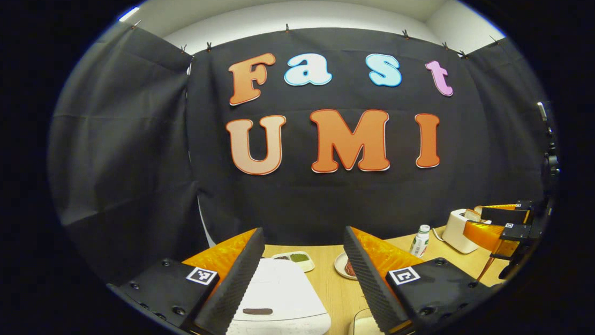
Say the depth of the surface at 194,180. 0.966 m.
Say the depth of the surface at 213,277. 0.062 m.
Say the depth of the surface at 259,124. 0.833 m.
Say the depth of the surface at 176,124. 0.810 m.
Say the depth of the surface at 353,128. 0.735 m.
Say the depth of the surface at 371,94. 0.694 m.
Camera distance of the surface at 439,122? Approximately 0.589 m.
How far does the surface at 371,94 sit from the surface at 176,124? Best guess: 1.093 m.
